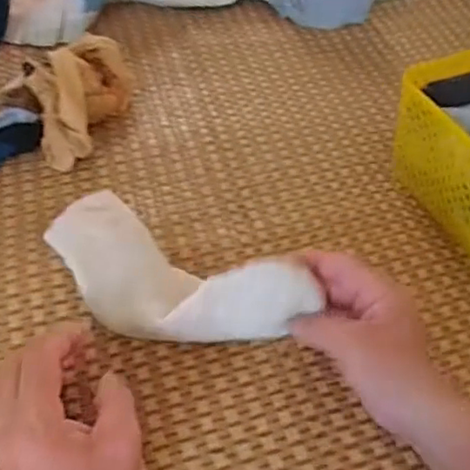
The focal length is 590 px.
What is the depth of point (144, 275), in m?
0.448
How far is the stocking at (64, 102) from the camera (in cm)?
62.4
